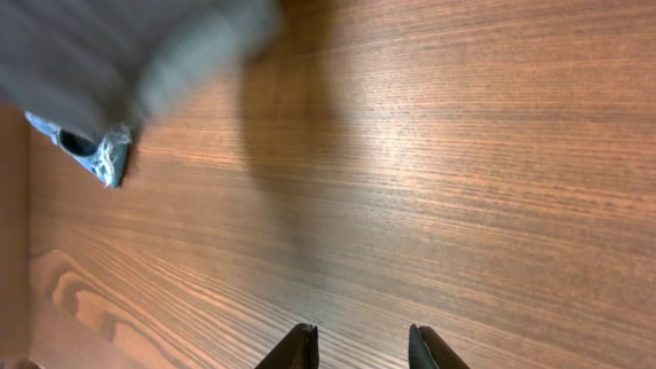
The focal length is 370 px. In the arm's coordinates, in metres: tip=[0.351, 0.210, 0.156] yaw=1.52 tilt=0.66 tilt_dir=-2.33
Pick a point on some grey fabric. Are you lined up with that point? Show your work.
Grey fabric: pixel (103, 61)
Where the gripper would land, going straight down: (496, 256)
Gap right in the picture ≈ -0.193 m
Gap up in the picture ≈ 0.116 m
Picture right, in the arm's axes = (cos(yaw), sin(yaw)) = (cos(1.52), sin(1.52)) = (0.051, 0.999)
Picture up, in the arm's axes = (-sin(yaw), cos(yaw)) = (-0.999, 0.051)
Move = gap right * picture right + gap up * picture up = -0.193 * (0.051, 0.999) + 0.116 * (-0.999, 0.051) = (-0.126, -0.187) m
New position = tip + move = (0.351, 0.210) + (-0.126, -0.187) = (0.225, 0.023) m
Length of the move = sqrt((-0.126)^2 + (-0.187)^2) = 0.225 m
Lined up (within 0.02 m)? 0.225 >= 0.02, so no
